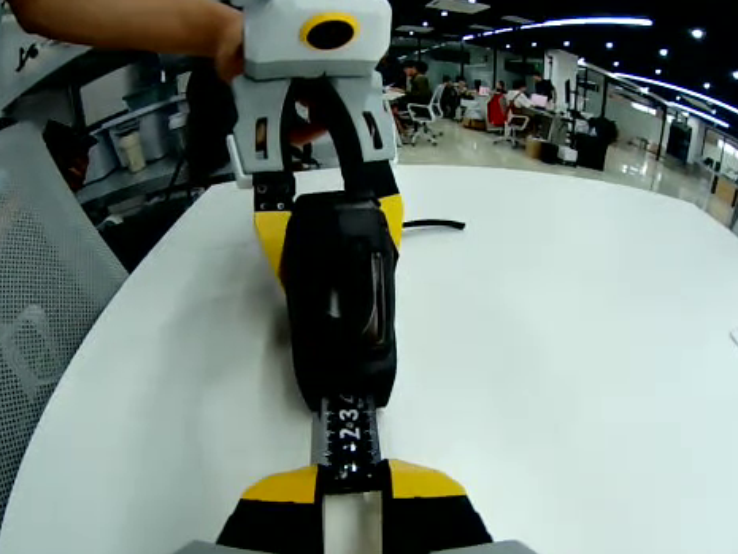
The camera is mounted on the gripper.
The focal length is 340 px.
### Tell me the distance from the viewpoint to the blade at column 346, row 430. (Unit: centimeters)
12.3

### Tell me the distance from the viewpoint to the case at column 337, row 297. (Unit: centimeters)
13.3

### Tell me the distance from the viewpoint to the spot at column 580, row 123. (Unit: centimeters)
376.7

### Tell me the distance from the viewpoint to the spot at column 565, row 72. (Unit: centimeters)
423.9

### Tell me the distance from the viewpoint to the spot at column 491, row 88. (Unit: centimeters)
493.3

### Tell me the distance from the viewpoint to the spot at column 267, row 413. (Unit: centimeters)
15.1

